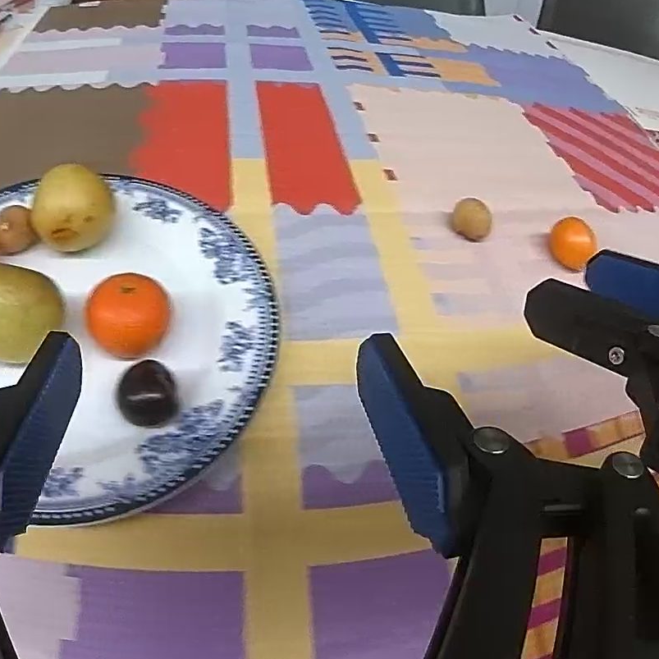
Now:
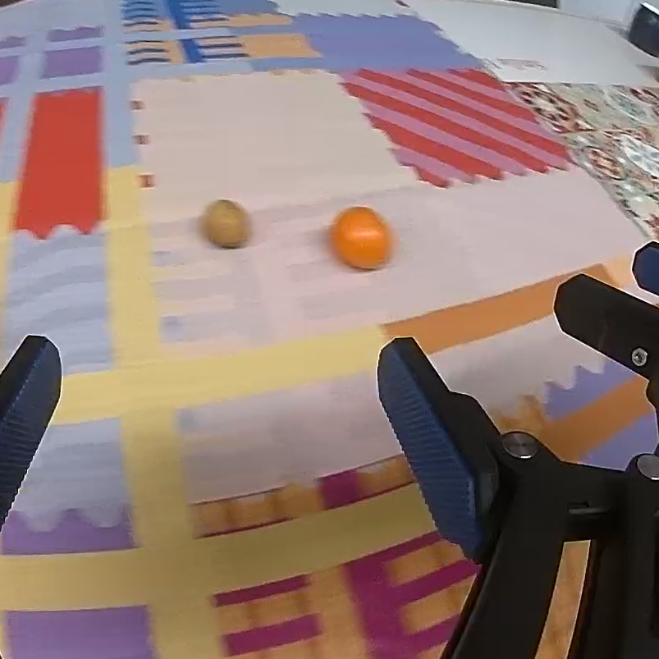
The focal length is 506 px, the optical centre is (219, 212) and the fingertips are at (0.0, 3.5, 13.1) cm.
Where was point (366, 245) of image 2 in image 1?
[580, 249]
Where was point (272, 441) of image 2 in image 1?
[528, 402]
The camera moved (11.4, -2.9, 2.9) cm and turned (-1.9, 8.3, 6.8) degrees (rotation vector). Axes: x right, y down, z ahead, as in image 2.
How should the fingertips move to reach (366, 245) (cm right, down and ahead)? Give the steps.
In image 1: (580, 249)
Lens distortion: too large to triangulate
Estimated depth ≈ 26.8 cm
Right of the camera ≈ 8.1 cm
Down from the camera ≈ 1.8 cm
Offset = (right, down, depth) − fingertips = (8.1, 1.8, 26.8) − (0.0, 3.5, 13.1) = (8.1, -1.7, 13.7) cm
Is that point where the fingertips would close? no
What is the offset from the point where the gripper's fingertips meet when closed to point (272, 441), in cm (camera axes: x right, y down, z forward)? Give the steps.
In image 1: (528, 402)
Lens distortion: too large to triangulate
Estimated depth ≈ 20.7 cm
Right of the camera ≈ 2.3 cm
Down from the camera ≈ 10.1 cm
Offset = (right, down, depth) − fingertips = (2.3, 10.1, 20.7) − (0.0, 3.5, 13.1) = (2.3, 6.6, 7.6) cm
Is that point where the fingertips would close? no
